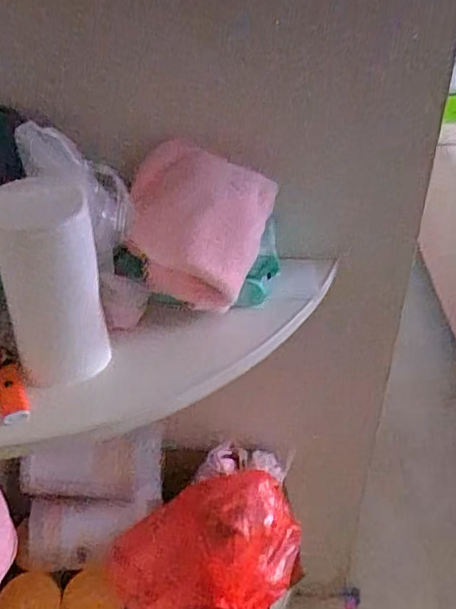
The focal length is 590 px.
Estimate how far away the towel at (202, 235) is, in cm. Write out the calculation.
Edge pixels: (217, 155), (157, 292)
Real size ≈ 15.7 cm
Size in the image = √((217 − 157)² + (292 − 155)²) = 150 px
Depth = focal length × real size / size in the image = 590 × 15.7 / 150 = 61.8 cm
